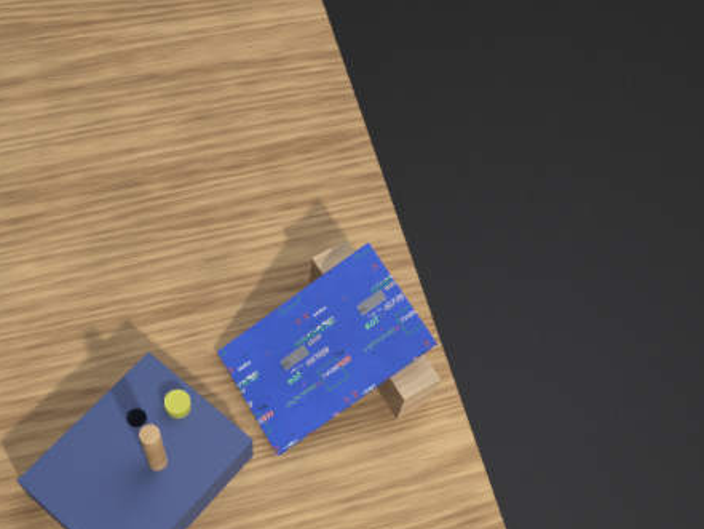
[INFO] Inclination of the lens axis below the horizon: 62 degrees
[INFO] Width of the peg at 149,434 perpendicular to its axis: 0.5 in
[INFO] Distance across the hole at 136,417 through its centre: 0.6 in
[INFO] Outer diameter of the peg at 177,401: 0.7 in
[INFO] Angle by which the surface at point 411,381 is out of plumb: 90 degrees
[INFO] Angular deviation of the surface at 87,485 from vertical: 90 degrees
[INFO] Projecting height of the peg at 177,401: 0.4 in
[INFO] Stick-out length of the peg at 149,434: 2.5 in
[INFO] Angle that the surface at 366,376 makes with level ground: 25 degrees
